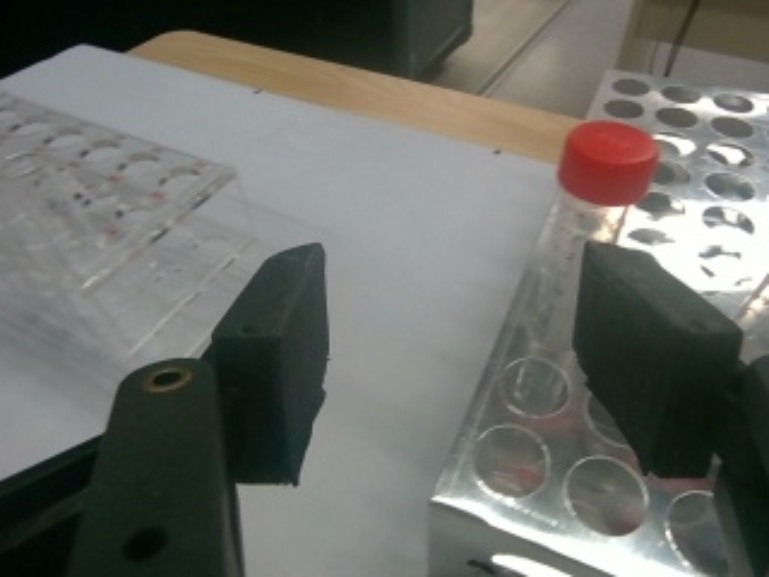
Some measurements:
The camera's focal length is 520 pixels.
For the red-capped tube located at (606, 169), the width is 2cm.
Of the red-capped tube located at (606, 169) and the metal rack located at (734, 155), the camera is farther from the metal rack.
